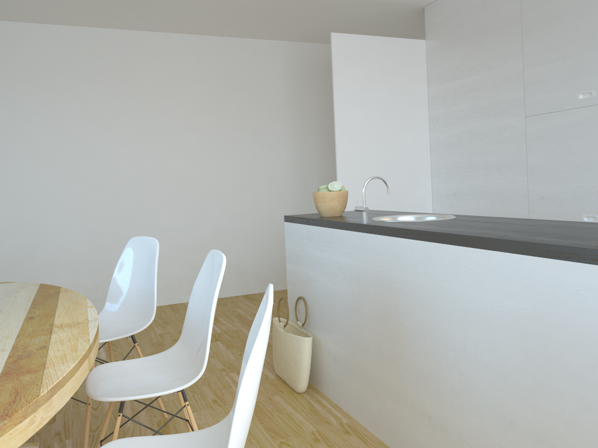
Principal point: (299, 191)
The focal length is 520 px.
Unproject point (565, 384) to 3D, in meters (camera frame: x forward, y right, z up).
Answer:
(1.37, 0.71, -0.51)

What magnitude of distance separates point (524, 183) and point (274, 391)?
90.4 inches

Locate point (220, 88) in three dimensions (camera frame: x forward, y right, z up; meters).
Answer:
(5.35, -0.81, 1.06)

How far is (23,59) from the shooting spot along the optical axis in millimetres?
4642

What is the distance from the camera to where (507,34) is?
12.5 ft

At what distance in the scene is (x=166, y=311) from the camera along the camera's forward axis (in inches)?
190

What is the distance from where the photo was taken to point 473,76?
4.16m

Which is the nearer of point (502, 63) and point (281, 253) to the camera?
point (502, 63)

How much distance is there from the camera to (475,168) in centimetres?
420

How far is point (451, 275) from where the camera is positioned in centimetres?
178

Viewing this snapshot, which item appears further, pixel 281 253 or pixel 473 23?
pixel 281 253

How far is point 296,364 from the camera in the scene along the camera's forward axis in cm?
279

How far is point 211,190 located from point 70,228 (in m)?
1.37

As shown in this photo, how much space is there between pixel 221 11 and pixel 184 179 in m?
1.66

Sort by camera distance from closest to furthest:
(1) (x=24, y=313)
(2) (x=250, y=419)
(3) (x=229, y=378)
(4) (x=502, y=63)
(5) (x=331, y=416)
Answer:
(2) (x=250, y=419), (1) (x=24, y=313), (5) (x=331, y=416), (3) (x=229, y=378), (4) (x=502, y=63)

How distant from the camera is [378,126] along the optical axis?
4506 millimetres

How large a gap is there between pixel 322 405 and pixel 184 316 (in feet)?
7.51

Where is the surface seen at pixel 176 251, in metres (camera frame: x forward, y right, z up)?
(5.16, -1.23, -0.60)

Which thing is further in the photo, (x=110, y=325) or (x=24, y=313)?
(x=110, y=325)

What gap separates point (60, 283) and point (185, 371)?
3341mm

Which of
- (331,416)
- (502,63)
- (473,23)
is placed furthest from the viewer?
(473,23)

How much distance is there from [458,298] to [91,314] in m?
1.26

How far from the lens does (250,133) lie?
215 inches
